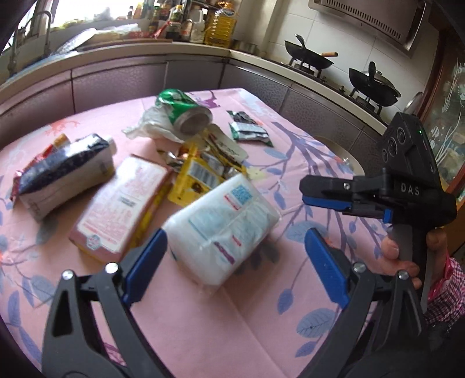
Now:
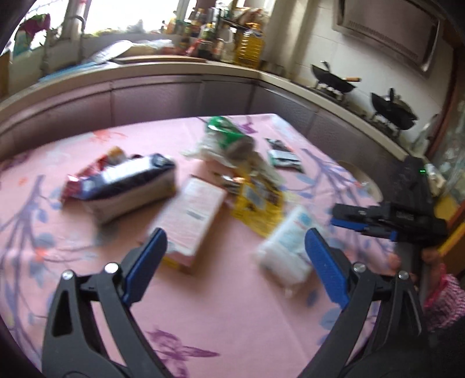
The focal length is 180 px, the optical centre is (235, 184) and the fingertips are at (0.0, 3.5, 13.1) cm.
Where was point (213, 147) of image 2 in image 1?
[160, 122]
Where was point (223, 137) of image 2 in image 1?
[171, 110]
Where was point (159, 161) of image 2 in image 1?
[92, 141]
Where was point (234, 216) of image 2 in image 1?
[173, 200]
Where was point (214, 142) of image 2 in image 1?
[163, 115]
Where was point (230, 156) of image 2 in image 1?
[181, 131]
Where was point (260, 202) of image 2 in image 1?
[212, 180]
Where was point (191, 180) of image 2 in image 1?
[128, 160]
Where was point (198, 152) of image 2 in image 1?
[142, 128]
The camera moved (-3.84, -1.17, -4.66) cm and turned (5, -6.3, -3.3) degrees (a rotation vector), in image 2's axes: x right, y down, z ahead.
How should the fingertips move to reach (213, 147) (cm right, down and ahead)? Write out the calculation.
In image 1: (160, 122)
Lens distortion: too large to triangulate
Depth ≈ 28.7 cm
Right of the camera = (x - centre x) · depth / focal length = (213 - 235) · 28.7 / 180 = -3.5 cm
Down from the camera = (y - centre y) · depth / focal length = (147 - 184) · 28.7 / 180 = -5.9 cm
From the fingertips = (right, down, depth) - fingertips = (-3.5, -5.9, 28.7) - (0.0, 3.5, 13.1) = (-3.5, -9.4, 15.6) cm
Between the fingers? no
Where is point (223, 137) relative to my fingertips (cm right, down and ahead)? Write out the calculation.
In image 1: (171, 110)
Lens distortion: too large to triangulate
Depth ≈ 29.0 cm
Right of the camera = (x - centre x) · depth / focal length = (223 - 235) · 29.0 / 180 = -1.9 cm
Down from the camera = (y - centre y) · depth / focal length = (137 - 184) · 29.0 / 180 = -7.6 cm
From the fingertips = (right, down, depth) - fingertips = (-1.9, -7.6, 29.0) - (0.0, 3.5, 13.1) = (-1.9, -11.1, 15.9) cm
Between the fingers? no
